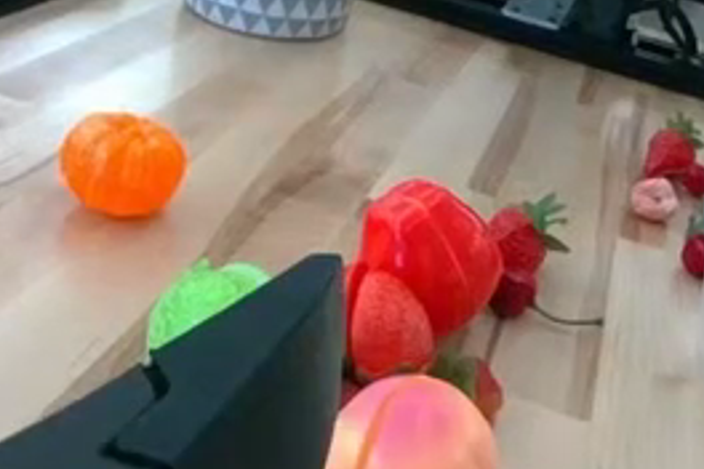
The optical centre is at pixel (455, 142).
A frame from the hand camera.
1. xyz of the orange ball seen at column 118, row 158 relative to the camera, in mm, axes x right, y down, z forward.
(-145, 7, 371)
